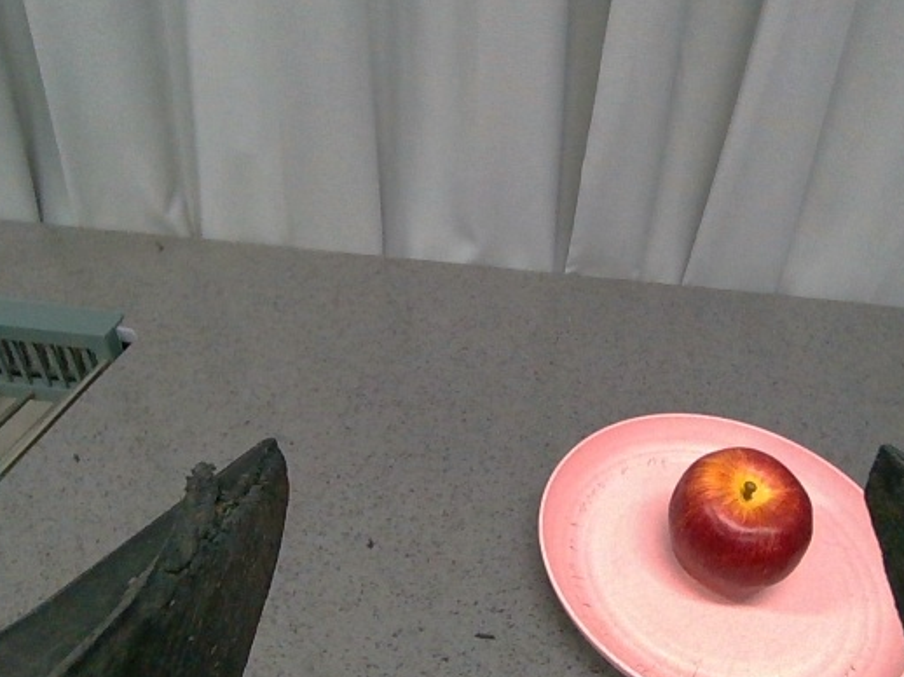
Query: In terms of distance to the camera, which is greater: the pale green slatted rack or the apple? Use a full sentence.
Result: Of the pale green slatted rack and the apple, the more remote from the camera is the pale green slatted rack.
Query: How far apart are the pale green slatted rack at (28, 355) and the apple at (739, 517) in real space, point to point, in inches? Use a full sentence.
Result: The actual distance between the pale green slatted rack and the apple is close to 24.6 inches.
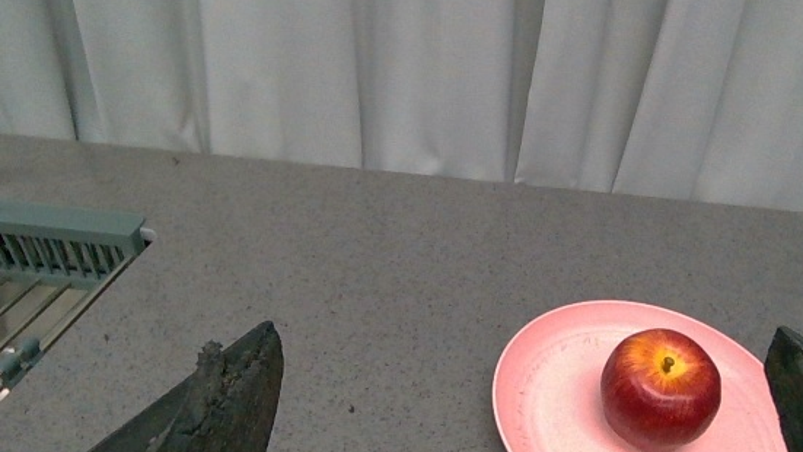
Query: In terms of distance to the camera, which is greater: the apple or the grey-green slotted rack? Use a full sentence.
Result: Of the apple and the grey-green slotted rack, the more remote from the camera is the grey-green slotted rack.
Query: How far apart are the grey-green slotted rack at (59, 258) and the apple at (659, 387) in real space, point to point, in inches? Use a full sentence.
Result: The actual distance between the grey-green slotted rack and the apple is close to 25.1 inches.
